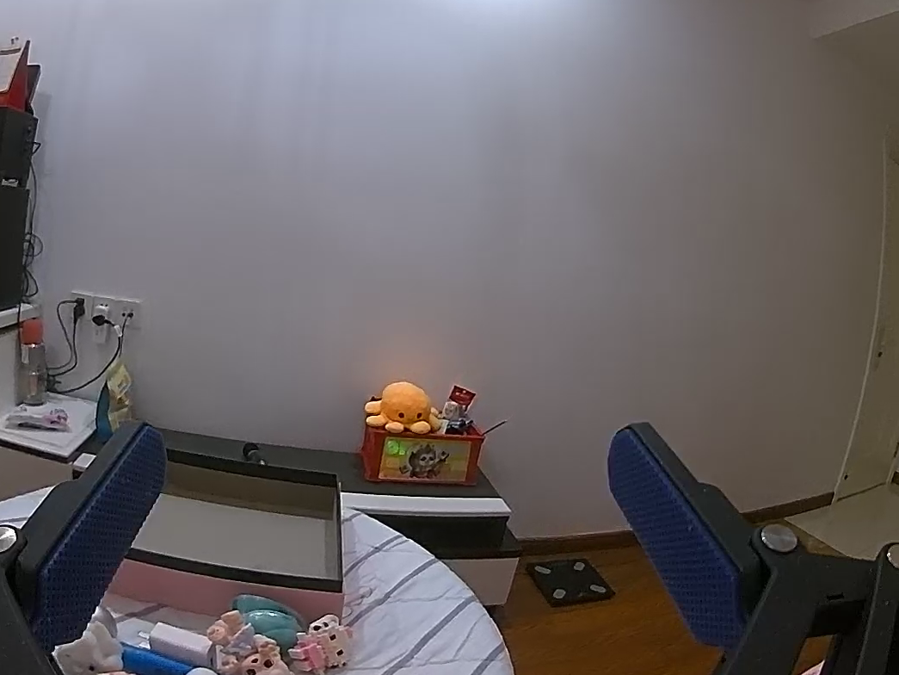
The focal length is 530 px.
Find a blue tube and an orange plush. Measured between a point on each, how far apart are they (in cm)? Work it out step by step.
Blue tube: pixel (157, 667), depth ≈ 29.1 cm
Orange plush: pixel (401, 407), depth ≈ 143.0 cm
Offset across the image ≈ 22.8 cm
Depth offset = 143.0 − 29.1 = 113.9 cm
Distance = √(offset across the image² + depth offset²) = √(22.8² + 113.9²) = 116.2 cm
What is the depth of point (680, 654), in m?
1.089
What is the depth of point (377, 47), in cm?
156.0
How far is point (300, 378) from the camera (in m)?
1.584
